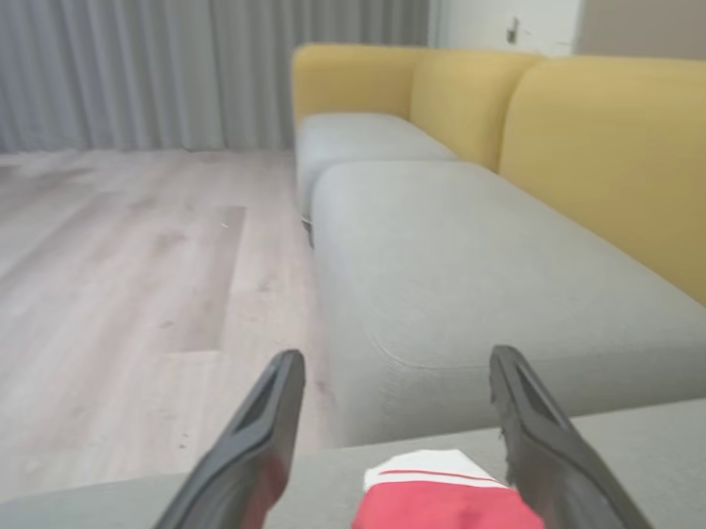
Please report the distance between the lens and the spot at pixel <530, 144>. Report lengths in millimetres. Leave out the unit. 1382
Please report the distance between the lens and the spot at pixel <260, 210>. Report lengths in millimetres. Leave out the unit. 2287
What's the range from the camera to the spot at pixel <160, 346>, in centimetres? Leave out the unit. 123
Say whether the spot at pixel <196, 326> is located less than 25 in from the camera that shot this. no
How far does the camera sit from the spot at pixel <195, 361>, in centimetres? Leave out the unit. 117
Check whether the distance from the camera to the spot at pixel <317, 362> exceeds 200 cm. no
